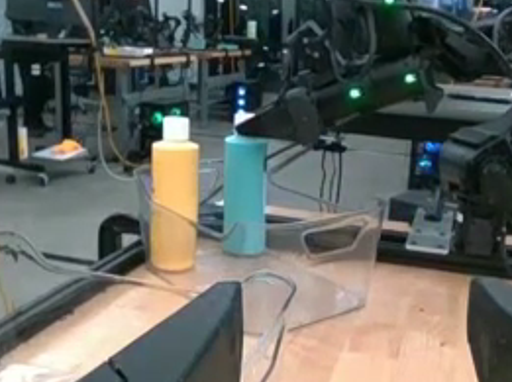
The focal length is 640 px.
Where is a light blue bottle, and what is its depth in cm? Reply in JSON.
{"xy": [244, 149], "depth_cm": 71.1}
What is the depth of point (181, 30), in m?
5.311
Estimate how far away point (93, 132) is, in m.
4.568
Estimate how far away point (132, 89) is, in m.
4.729
